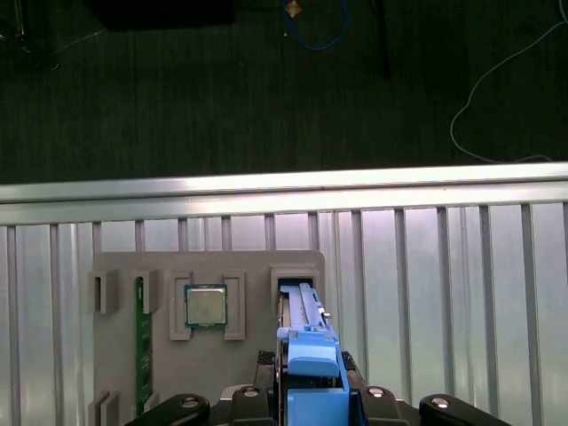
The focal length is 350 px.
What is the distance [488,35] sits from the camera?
3.823 ft

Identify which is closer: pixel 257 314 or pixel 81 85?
pixel 257 314

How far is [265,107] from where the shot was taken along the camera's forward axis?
3.754ft

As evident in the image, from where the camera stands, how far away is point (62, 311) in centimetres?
31.6

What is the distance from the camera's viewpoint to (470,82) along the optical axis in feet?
3.798

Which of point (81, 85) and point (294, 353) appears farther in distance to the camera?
point (81, 85)

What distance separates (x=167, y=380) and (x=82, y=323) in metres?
0.093

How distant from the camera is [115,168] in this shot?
1135 millimetres

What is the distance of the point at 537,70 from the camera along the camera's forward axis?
1.165 m

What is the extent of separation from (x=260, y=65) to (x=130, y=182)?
0.952 meters

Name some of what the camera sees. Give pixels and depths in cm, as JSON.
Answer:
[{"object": "memory stick", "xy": [139, 345], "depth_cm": 28.9}, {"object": "blue bracket", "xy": [310, 351], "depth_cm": 12.9}, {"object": "processor chip", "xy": [206, 306], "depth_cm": 29.8}]

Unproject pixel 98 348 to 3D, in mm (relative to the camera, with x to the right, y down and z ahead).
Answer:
(-166, 117, 310)

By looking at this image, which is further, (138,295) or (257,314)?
(257,314)

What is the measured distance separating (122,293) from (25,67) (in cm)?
122.1

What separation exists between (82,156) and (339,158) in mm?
839

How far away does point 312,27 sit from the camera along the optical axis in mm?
1152

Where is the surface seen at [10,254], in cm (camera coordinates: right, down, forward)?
(-25.0, 3.4, 31.7)

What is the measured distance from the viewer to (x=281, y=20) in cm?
115.1
